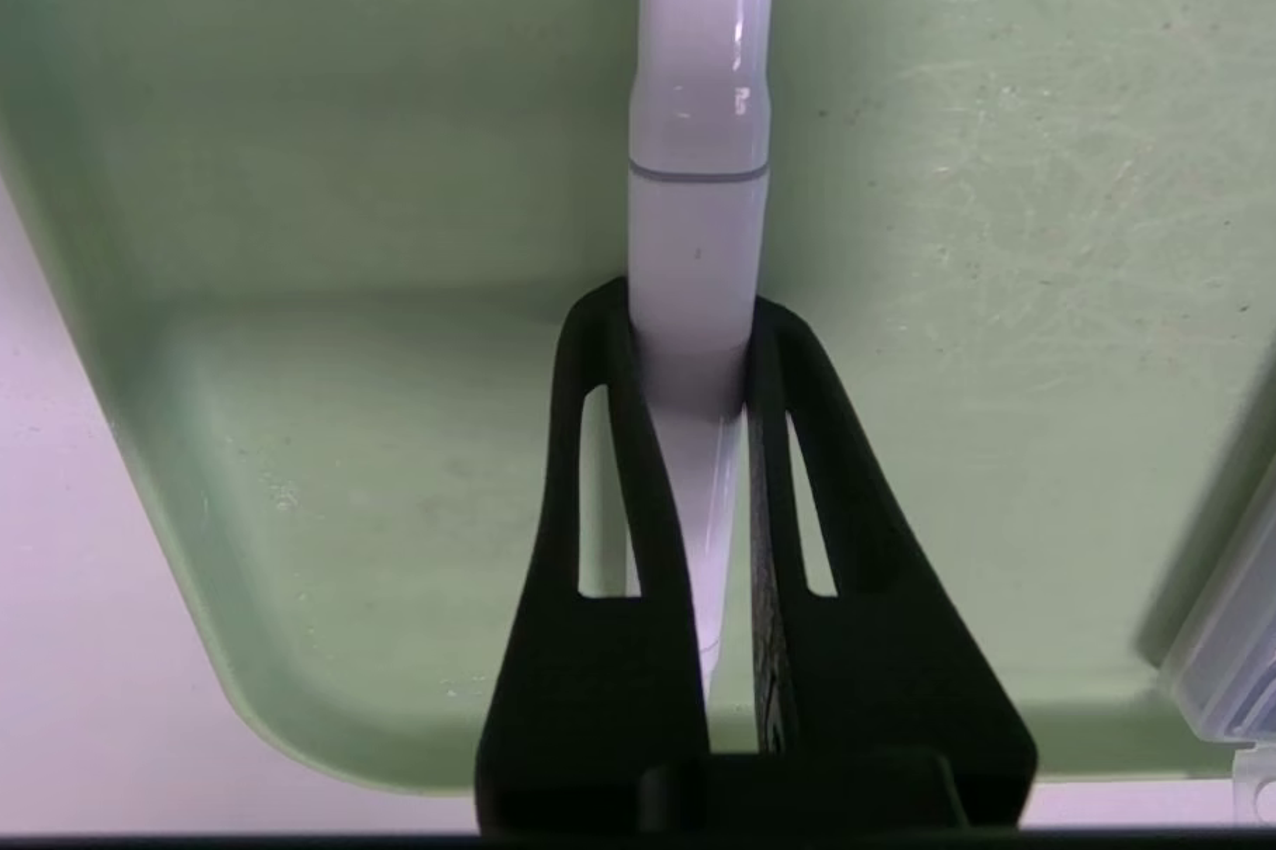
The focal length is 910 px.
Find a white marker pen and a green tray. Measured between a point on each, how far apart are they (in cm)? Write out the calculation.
White marker pen: at (694, 271), depth: about 10.4 cm
Green tray: at (1131, 44), depth: about 10.5 cm
Difference across the image: about 5.8 cm
Depth difference = 10.5 - 10.4 = 0.1 cm
Distance = sqrt(difference across the image^2 + depth difference^2) = sqrt(5.8^2 + 0.1^2) = 5.8 cm
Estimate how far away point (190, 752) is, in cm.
18.9
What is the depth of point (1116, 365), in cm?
13.1
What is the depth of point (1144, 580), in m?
0.156
